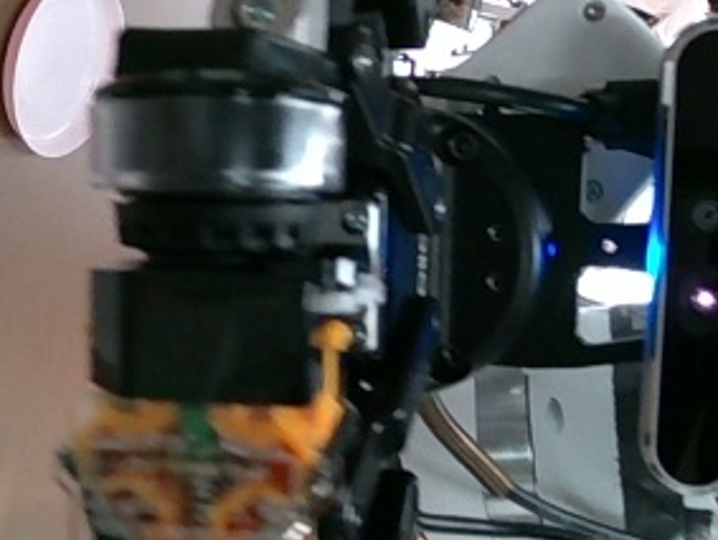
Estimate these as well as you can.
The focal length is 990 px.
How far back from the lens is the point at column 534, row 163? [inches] 11.3 inches
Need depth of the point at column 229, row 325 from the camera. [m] 0.167 meters
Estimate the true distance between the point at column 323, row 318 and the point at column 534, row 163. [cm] 13.3 centimeters
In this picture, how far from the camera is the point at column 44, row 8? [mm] 900 millimeters
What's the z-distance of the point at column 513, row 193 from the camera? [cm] 27.3 centimeters
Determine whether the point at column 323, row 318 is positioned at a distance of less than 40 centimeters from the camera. Yes
